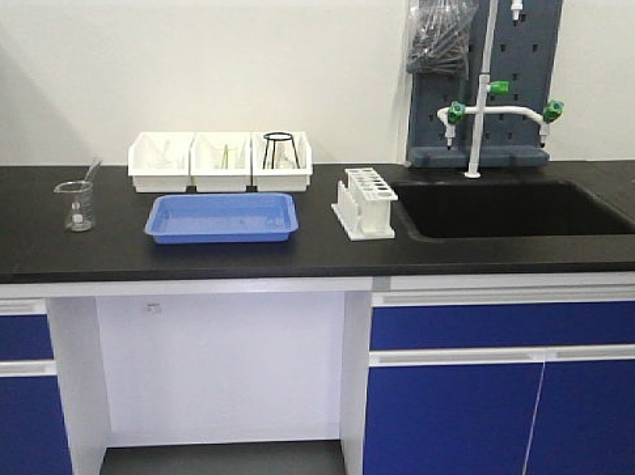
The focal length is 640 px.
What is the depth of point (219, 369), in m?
1.797
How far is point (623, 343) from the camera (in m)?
1.428
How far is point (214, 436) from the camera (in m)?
1.916
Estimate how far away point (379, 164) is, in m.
1.931
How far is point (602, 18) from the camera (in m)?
1.805
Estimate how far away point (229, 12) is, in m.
1.769
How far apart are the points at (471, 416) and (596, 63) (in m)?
1.108
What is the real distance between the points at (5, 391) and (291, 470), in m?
0.825
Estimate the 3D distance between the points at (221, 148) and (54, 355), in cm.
75.7
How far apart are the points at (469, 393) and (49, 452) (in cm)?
97.7
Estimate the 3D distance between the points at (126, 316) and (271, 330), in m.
0.390
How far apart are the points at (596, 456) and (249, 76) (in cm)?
135.5
